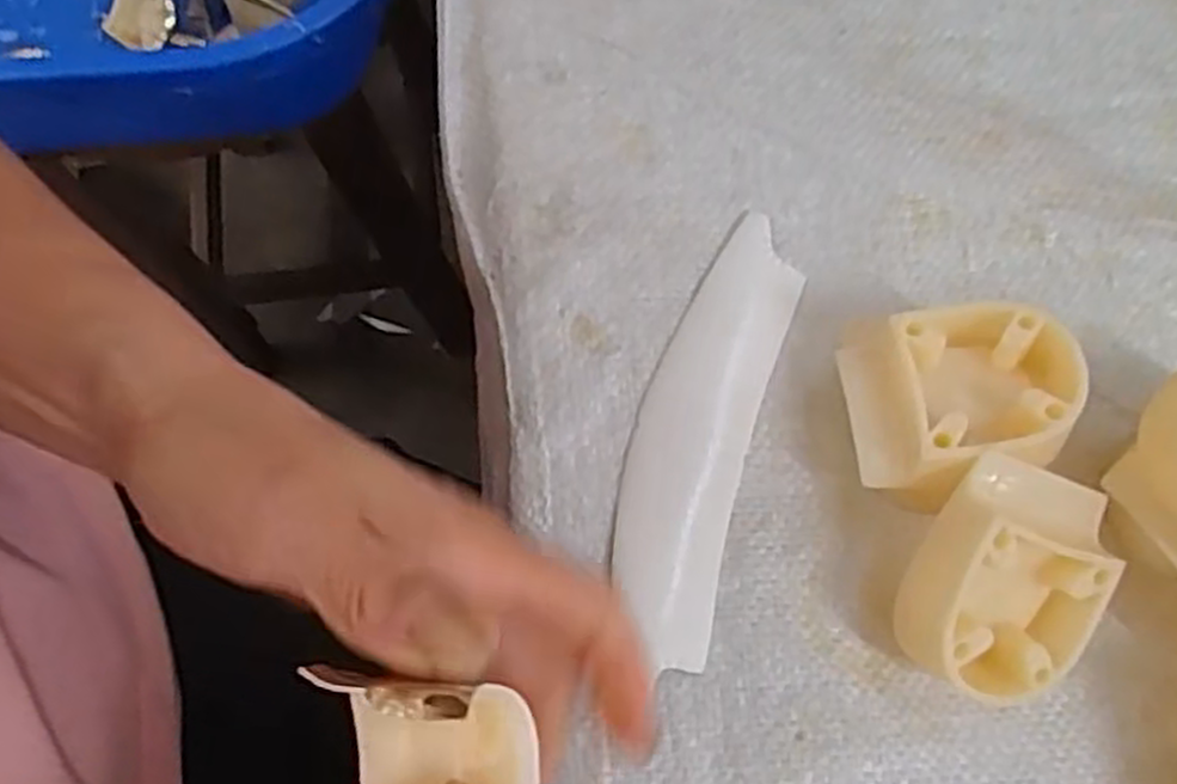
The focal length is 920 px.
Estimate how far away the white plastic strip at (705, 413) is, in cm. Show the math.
Endpoints: (766, 216), (650, 662)
Actual size ~ 13.9 cm
Size in the image = sqrt((766 - 650)**2 + (662 - 216)**2) = 461 px
Depth = focal length * actual size / size in the image = 920 * 13.9 / 461 = 27.7 cm
